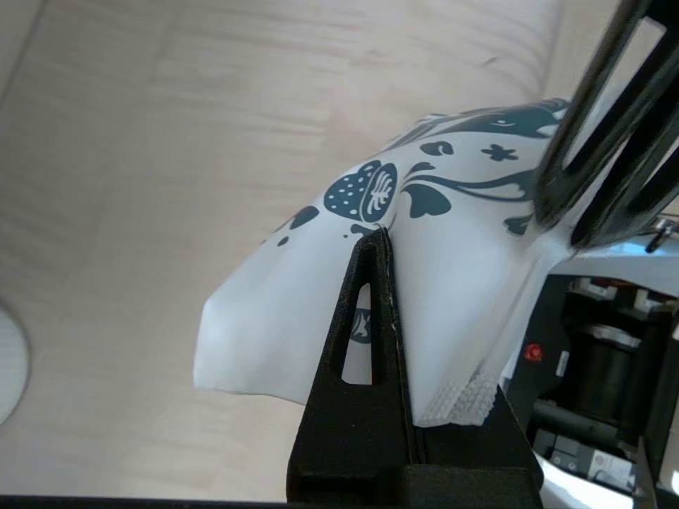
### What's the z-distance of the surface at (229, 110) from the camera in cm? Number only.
30.7

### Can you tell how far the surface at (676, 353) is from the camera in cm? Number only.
42.9

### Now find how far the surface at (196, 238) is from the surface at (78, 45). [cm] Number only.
16.9

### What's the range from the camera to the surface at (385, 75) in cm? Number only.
30.0

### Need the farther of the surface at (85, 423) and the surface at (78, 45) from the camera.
surface at (78, 45)

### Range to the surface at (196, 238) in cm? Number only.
29.3

